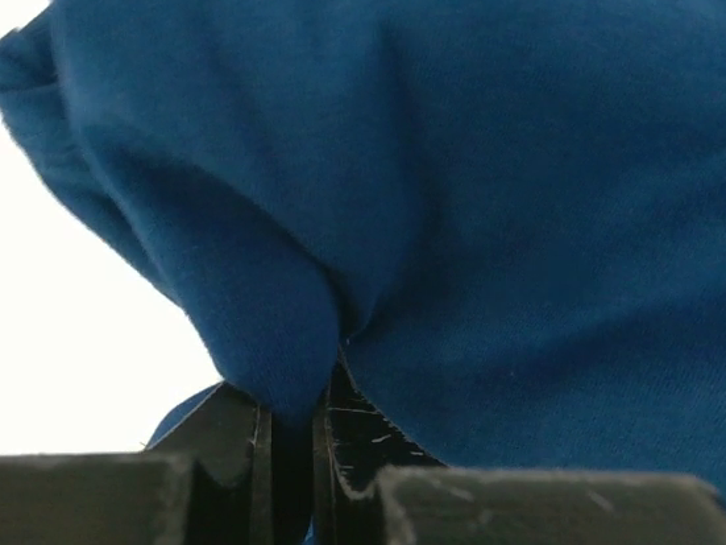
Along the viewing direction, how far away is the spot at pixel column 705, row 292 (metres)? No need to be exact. Around 0.13 metres
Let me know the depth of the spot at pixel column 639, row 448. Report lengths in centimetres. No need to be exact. Around 13 centimetres
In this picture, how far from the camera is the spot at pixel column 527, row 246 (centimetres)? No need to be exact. Around 12 centimetres
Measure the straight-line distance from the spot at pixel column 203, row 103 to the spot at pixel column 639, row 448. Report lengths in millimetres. Around 118 millimetres
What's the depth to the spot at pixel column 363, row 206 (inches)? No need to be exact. Around 4 inches
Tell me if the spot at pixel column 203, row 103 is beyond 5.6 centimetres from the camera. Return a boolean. True
